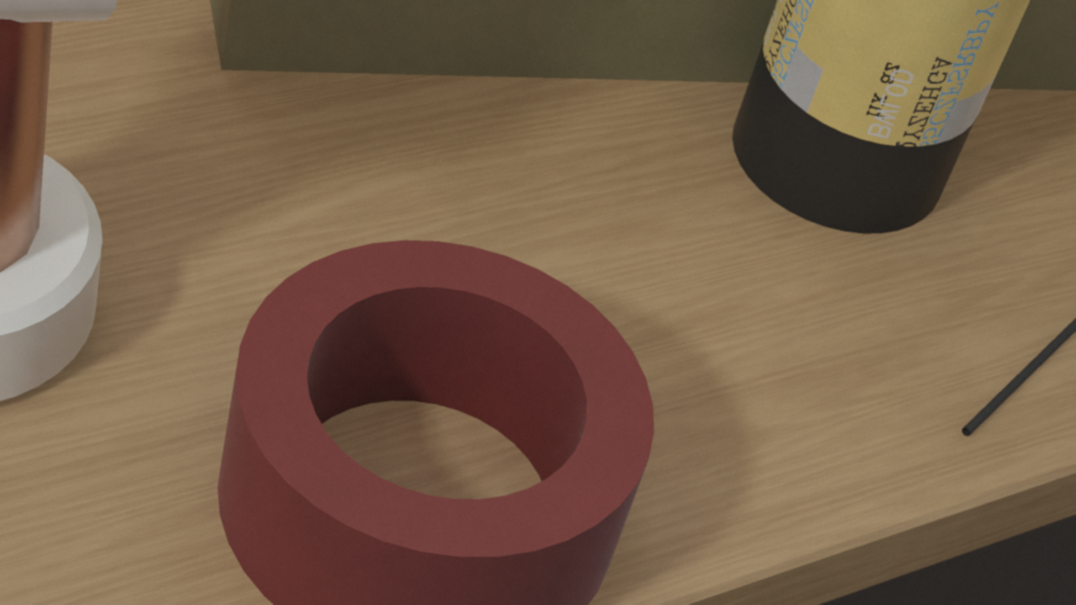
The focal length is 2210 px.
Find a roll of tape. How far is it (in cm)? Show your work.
Position in the image: (449, 356)
Edge pixels: (228, 422), (653, 422)
Apparent span = 653 - 228 = 425 px
Actual span: about 11.4 cm
Depth = focal length * actual span / apparent span = 2210 * 11.4 / 425 = 59.3 cm
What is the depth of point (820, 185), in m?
0.73
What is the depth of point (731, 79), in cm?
78.9
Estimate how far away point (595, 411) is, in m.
0.60
